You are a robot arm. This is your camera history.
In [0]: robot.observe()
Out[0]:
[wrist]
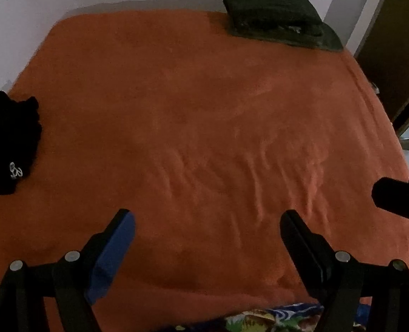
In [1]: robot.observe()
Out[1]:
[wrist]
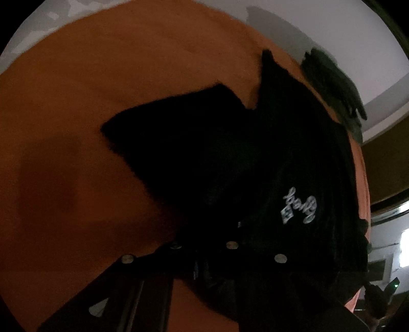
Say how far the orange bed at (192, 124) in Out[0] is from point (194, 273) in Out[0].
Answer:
roughly 31.7 cm
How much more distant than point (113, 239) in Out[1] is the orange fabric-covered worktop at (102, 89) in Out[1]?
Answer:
Estimated 3.3 cm.
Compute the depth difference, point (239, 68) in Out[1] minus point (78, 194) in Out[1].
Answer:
14.0 cm, approximately.
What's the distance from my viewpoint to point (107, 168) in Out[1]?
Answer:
The depth is 10.6 cm.
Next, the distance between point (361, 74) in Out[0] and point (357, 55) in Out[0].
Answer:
63.5 cm or so.
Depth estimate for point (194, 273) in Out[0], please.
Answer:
Approximately 34.7 cm.
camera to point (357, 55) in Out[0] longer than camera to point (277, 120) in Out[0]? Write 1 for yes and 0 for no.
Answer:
1
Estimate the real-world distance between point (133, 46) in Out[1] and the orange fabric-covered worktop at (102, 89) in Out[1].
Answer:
I get 10.5 cm.
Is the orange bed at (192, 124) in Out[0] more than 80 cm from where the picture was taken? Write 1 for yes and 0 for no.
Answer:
0
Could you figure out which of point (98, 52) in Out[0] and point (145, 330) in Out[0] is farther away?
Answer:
The farther one is point (98, 52) in Out[0].
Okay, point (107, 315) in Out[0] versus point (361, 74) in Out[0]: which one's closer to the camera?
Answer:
Point (107, 315) in Out[0].
